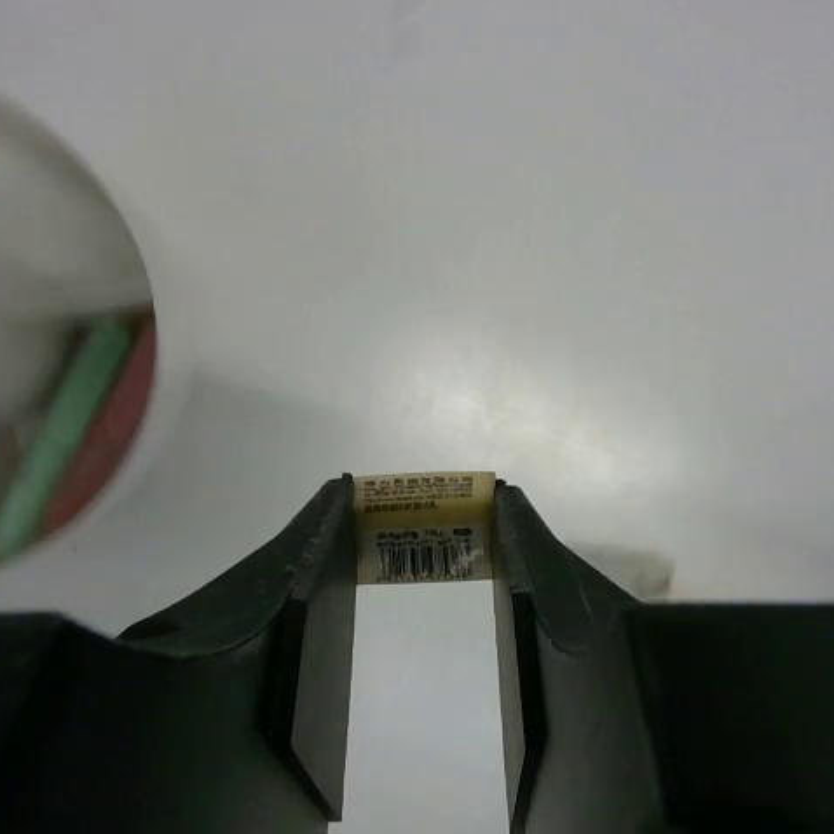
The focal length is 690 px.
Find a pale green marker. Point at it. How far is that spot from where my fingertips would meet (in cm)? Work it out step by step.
Where the fingertips would meet: at (429, 501), depth ~ 14.9 cm
Pale green marker: at (95, 367), depth ~ 23.8 cm
Forward = object depth - fingertip depth = 23.8 - 14.9 = 8.9 cm
Right of the fingertips ~ -12.1 cm
Down from the fingertips ~ -3.6 cm
Distance = sqrt(forward**2 + right**2 + down**2) = sqrt(8.9**2 + (-12.1)**2 + (-3.6)**2) = 15.4 cm
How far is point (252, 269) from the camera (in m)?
0.291
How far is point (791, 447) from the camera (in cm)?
35.3
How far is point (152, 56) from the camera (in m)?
0.278
